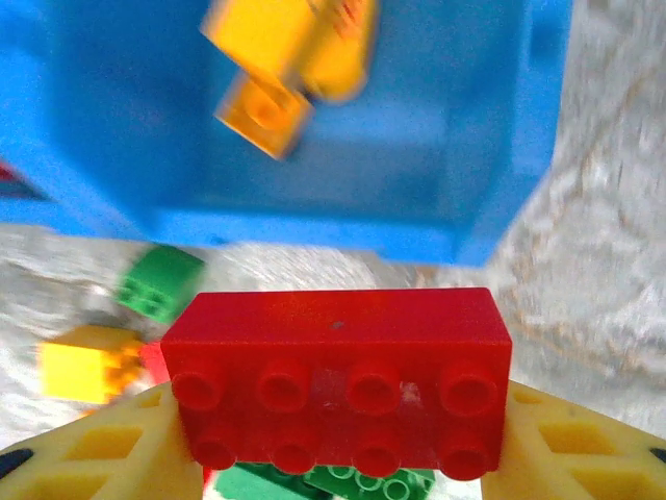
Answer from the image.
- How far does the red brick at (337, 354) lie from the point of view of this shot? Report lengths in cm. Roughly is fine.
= 7
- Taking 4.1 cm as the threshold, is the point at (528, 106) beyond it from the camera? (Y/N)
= Y
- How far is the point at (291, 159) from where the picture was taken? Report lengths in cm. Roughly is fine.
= 22
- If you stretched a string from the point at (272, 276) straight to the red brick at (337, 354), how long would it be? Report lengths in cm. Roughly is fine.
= 17
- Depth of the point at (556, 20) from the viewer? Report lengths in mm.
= 97
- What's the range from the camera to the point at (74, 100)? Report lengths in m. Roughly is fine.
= 0.13
